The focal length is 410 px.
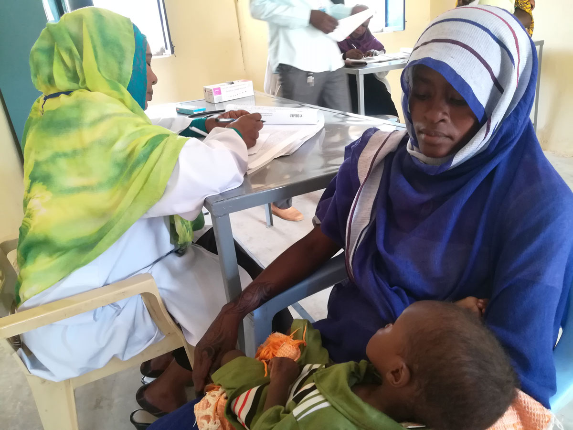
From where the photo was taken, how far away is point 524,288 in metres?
0.65

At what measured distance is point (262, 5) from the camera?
227cm

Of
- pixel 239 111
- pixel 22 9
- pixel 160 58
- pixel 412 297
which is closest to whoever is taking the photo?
pixel 412 297

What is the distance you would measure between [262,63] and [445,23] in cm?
350

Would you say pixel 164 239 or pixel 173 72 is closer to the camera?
pixel 164 239

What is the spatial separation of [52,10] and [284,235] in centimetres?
200

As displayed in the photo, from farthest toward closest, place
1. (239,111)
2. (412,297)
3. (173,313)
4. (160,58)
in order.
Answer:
(160,58)
(239,111)
(173,313)
(412,297)

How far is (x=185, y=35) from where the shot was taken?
3.75 metres

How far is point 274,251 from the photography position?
7.84 feet

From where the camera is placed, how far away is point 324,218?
0.97 meters

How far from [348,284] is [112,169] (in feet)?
1.95

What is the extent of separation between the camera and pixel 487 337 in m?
0.60

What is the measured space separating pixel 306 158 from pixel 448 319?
61cm

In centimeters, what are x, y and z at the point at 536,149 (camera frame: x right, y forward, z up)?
(44, 71, 11)

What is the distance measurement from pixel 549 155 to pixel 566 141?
0.16 meters

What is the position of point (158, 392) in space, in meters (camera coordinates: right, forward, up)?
(-0.43, 1.38, -0.60)

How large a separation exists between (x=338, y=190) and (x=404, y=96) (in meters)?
0.24

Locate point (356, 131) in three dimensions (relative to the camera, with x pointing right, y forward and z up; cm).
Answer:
(22, 131, 27)

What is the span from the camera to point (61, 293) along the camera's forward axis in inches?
37.6

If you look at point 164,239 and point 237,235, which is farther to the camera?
point 237,235

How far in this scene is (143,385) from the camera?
1.44 m

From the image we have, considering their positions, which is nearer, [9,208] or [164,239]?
[164,239]

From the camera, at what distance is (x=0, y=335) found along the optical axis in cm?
79
